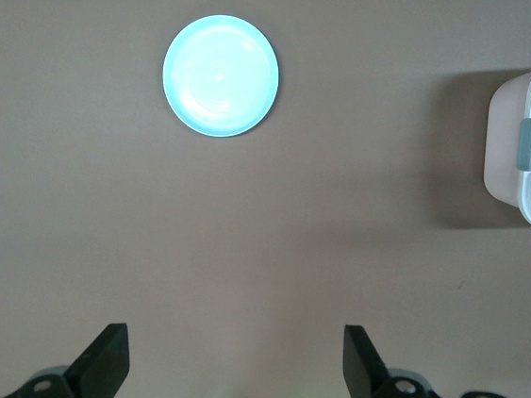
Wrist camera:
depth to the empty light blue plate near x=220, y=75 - 0.590 metres.
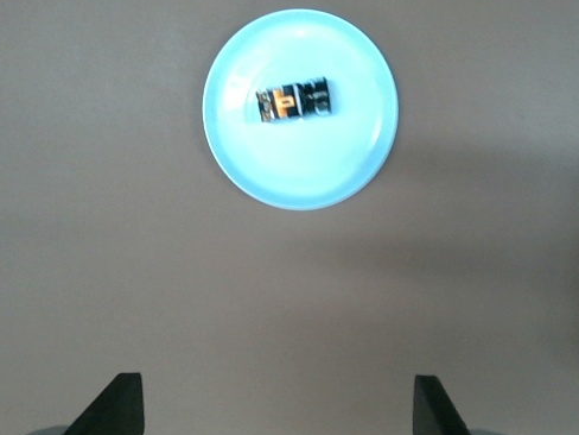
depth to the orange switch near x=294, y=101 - 0.418 metres.
